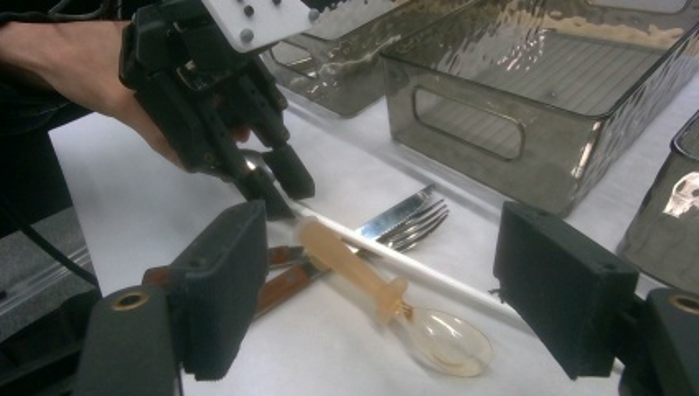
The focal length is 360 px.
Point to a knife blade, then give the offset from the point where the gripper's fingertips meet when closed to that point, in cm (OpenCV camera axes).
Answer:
(396, 215), offset (2.3, 0.5, 12.6)

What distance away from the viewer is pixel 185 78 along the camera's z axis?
192 millimetres

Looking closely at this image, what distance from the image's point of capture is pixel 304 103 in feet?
1.243

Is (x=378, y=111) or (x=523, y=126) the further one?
(x=378, y=111)

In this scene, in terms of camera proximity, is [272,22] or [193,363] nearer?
[193,363]

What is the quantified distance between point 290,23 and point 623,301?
17.5cm

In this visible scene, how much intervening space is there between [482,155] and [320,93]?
17.8 centimetres

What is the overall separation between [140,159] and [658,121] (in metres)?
0.451

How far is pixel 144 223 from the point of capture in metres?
0.287

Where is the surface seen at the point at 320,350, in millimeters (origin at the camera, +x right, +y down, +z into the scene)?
(-15, 81, 191)

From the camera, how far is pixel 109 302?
6.4cm

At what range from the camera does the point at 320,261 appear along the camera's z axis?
0.220 metres

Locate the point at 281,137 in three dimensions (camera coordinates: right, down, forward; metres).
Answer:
(-0.046, -0.041, 0.243)

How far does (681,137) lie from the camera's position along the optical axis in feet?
0.499

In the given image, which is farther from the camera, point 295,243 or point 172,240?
point 172,240

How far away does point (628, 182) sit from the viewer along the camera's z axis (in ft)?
0.771

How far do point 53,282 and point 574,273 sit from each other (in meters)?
1.441

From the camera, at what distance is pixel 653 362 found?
5.7cm
